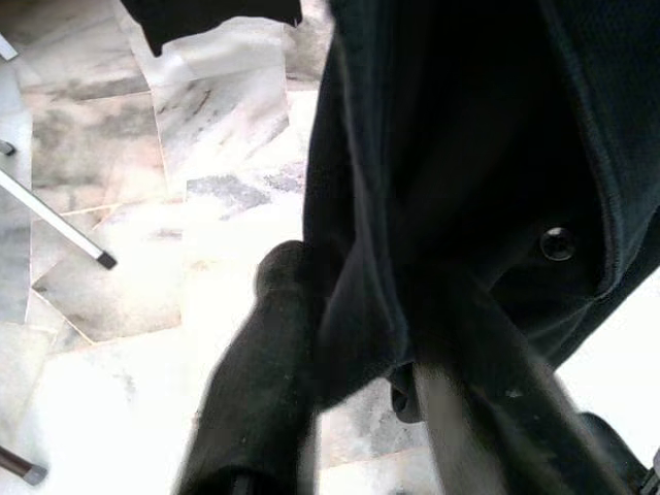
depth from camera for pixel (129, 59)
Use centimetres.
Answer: 114.2 centimetres
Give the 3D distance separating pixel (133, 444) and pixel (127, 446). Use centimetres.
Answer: 1.1 centimetres
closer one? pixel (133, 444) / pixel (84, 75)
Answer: Pixel (133, 444)
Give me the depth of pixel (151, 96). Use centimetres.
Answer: 107.0 centimetres
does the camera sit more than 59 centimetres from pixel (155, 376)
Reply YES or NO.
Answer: YES
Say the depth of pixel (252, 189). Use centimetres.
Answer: 91.8 centimetres
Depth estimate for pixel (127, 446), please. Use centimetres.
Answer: 71.8 centimetres
